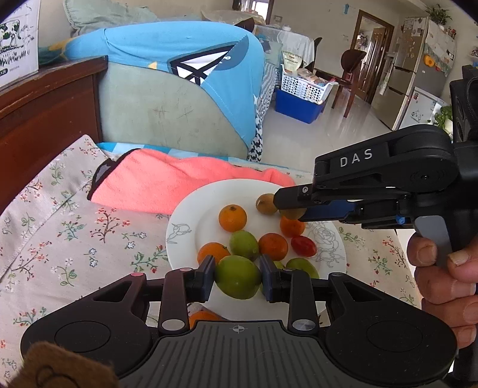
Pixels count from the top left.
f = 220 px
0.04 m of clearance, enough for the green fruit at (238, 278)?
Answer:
Yes
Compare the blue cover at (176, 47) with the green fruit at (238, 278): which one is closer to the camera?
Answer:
The green fruit
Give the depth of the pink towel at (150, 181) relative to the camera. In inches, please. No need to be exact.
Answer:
~11 in
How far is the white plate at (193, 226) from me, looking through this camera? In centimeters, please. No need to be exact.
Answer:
~24 cm
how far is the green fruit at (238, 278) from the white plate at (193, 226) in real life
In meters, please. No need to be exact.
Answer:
~0.13 m
